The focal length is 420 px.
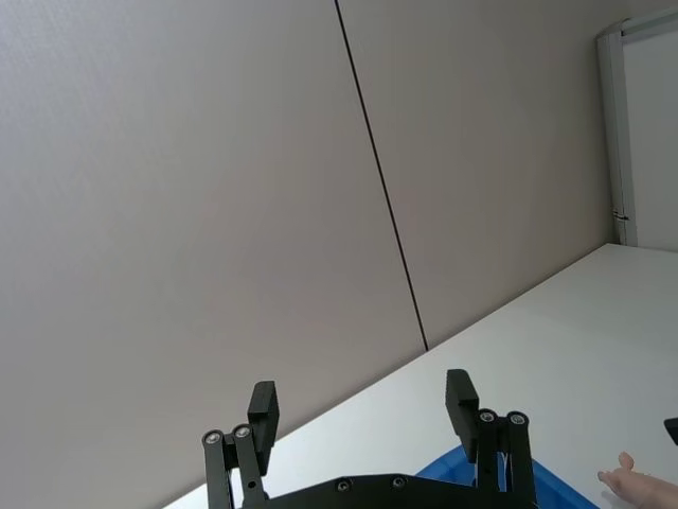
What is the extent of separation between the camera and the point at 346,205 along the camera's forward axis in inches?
20.24

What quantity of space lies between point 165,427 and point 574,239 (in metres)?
0.691

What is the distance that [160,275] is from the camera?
0.426m

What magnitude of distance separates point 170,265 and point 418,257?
319mm

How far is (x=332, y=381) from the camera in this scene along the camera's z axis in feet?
1.764

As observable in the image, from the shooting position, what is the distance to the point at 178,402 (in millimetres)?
450

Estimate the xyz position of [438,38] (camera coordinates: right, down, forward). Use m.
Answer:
(0.127, -0.273, 0.541)

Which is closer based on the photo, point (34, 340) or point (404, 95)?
point (34, 340)

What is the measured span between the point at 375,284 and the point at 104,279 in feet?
1.024

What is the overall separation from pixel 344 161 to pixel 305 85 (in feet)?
0.320

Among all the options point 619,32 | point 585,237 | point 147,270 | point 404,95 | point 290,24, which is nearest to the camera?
point 147,270

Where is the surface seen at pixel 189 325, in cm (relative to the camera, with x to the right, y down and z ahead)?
(-16.2, 8.2, 44.6)

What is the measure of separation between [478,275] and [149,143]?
47.8cm

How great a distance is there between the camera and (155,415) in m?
0.441

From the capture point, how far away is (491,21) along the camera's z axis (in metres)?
0.575

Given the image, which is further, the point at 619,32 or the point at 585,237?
the point at 585,237

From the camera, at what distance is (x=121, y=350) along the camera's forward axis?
0.417 m

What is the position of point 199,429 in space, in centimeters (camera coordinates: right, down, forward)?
(-15.8, 20.4, 46.6)

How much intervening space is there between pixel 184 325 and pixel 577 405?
0.425 m

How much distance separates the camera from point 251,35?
437 millimetres

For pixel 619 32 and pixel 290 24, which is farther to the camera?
pixel 619 32

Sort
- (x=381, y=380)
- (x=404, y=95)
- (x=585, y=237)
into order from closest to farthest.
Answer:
(x=404, y=95) → (x=381, y=380) → (x=585, y=237)

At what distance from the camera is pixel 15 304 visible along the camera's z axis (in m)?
0.373
